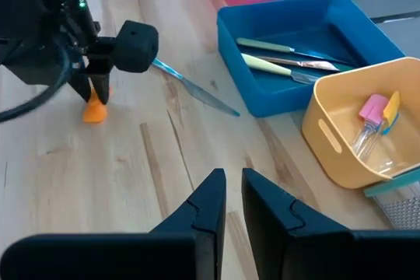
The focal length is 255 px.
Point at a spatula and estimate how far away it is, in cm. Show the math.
Position in the image: (96, 111)
Opposite edges: (86, 104), (106, 111)
Apparent size = √((106 - 86)² + (111 - 104)²) = 21 px
True size ≈ 3.0 cm
Depth = focal length · true size / apparent size = 255 · 3.0 / 21 = 36.4 cm
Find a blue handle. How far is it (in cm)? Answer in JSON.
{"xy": [170, 71], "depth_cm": 40.5}
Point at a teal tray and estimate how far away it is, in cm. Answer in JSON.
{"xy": [277, 93], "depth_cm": 32.1}
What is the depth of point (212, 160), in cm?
33.7
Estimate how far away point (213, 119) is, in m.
0.37
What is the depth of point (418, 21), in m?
2.08
